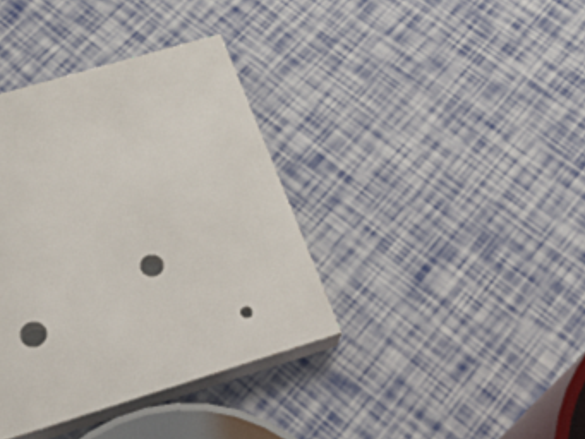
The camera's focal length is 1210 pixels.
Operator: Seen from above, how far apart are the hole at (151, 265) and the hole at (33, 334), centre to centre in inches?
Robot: 2.4 inches
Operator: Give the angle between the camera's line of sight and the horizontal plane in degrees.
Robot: 65°
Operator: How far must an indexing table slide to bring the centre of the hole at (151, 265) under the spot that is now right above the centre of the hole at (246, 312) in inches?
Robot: 1.9 inches
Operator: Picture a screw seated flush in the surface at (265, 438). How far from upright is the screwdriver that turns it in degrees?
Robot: 38°
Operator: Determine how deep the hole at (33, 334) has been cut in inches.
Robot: 0.4 inches
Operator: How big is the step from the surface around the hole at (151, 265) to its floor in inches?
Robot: 0.4 inches
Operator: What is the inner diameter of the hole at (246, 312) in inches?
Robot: 0.2 inches
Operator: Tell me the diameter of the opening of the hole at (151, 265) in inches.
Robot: 0.4 inches
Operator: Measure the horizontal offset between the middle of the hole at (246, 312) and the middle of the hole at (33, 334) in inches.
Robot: 3.8 inches
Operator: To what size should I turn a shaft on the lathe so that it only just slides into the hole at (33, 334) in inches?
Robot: 0.5 inches
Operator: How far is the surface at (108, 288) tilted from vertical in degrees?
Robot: 90°
